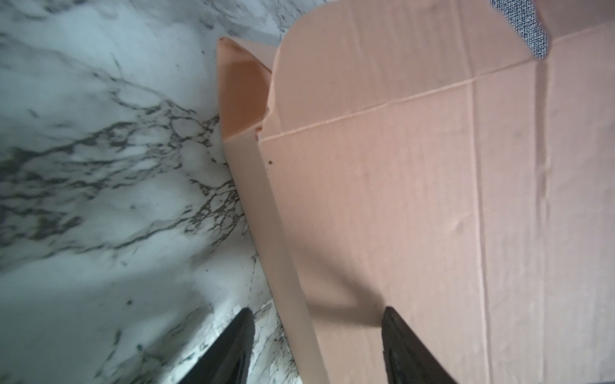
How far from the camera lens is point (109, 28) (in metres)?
0.077

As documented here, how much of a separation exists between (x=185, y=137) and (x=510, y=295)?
15.8 cm

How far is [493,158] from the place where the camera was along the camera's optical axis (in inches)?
3.15

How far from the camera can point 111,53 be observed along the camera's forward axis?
77 millimetres

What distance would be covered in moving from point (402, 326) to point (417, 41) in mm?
93

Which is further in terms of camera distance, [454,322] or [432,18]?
[454,322]

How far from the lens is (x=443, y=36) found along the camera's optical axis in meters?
0.069

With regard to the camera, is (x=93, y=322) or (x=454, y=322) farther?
(x=454, y=322)

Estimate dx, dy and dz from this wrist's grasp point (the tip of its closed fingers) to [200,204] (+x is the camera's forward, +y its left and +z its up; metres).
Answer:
(0.003, 0.052, 0.046)

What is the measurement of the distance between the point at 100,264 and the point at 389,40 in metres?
0.118

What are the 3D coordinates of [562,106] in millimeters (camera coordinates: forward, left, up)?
(75, -86, 29)

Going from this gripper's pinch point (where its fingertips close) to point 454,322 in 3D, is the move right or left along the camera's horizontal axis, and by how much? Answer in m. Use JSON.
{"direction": "right", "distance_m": 0.063}

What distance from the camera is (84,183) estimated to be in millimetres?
69

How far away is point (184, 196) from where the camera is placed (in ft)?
0.306

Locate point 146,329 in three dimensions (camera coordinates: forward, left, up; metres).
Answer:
(0.080, 0.063, -0.046)

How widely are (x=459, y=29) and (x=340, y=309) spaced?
0.104m

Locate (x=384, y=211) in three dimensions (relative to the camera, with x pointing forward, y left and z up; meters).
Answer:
(0.083, -0.027, -0.006)

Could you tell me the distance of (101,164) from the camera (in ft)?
0.239

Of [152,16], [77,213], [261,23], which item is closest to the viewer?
[77,213]

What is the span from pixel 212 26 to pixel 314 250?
0.381ft

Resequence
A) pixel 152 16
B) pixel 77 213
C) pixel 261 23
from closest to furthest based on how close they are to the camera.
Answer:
pixel 77 213, pixel 152 16, pixel 261 23

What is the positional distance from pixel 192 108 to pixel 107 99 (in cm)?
2.9

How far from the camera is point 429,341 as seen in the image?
3.92 inches

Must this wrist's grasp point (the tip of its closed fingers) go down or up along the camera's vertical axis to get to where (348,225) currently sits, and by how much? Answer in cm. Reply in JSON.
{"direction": "up", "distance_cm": 4.0}

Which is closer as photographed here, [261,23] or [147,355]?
[147,355]

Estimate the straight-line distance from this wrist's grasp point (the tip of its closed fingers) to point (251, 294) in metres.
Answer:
0.041

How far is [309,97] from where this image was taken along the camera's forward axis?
72mm
